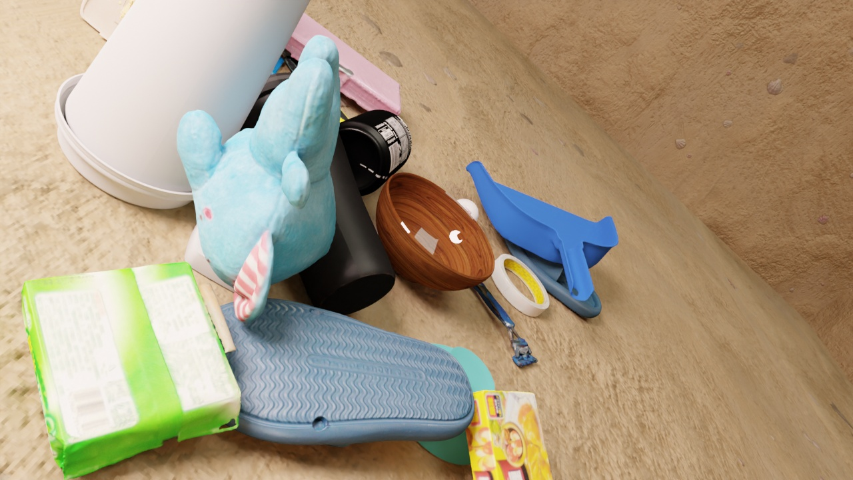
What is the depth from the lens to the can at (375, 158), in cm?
69.7
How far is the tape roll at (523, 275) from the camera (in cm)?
82.3
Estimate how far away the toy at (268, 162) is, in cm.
40.6
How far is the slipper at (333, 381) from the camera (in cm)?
43.2
